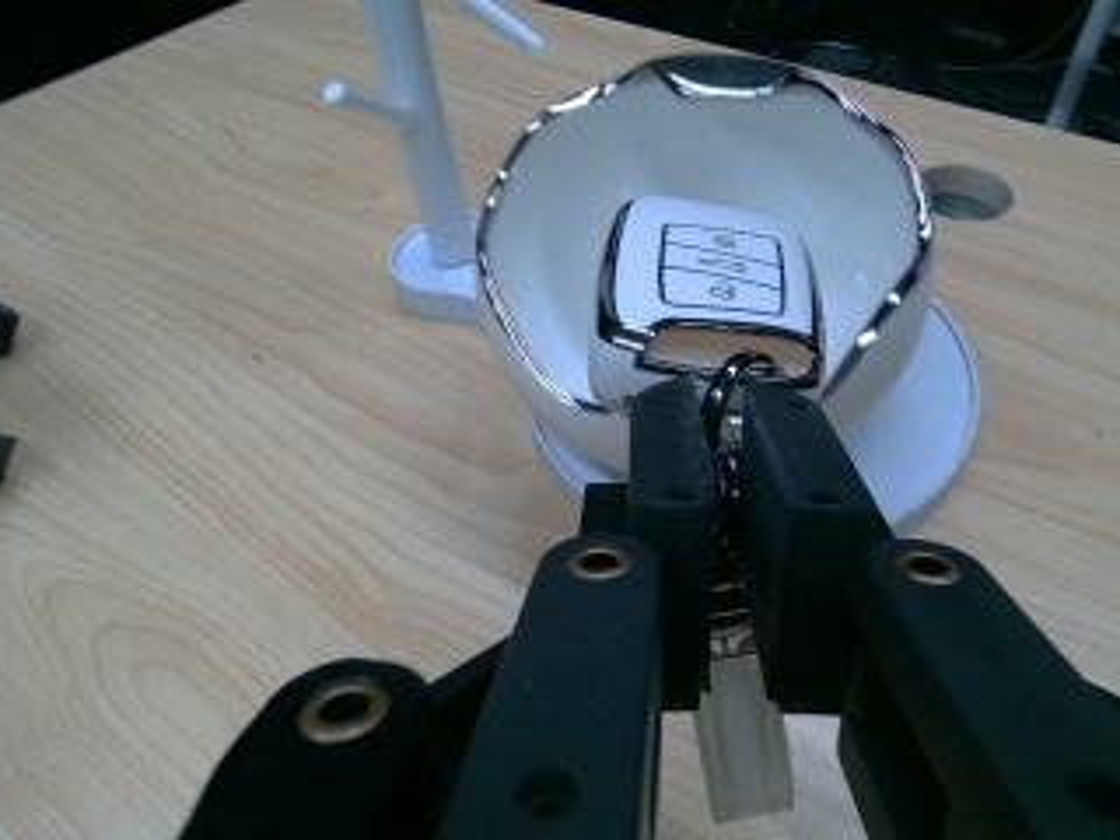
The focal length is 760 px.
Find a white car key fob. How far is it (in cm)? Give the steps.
Location: (705, 295)
Edges: (600, 302), (817, 302)
Size in pixels = 817 - 600 = 217 px
Actual size ≈ 4.2 cm
Distance from the camera = focal length × actual size / size in pixels = 760 × 4.2 / 217 = 14.7 cm
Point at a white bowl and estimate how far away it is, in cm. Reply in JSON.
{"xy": [715, 131], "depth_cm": 24.8}
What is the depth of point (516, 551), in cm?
25.4
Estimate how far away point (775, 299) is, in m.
0.143
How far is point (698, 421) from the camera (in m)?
0.102
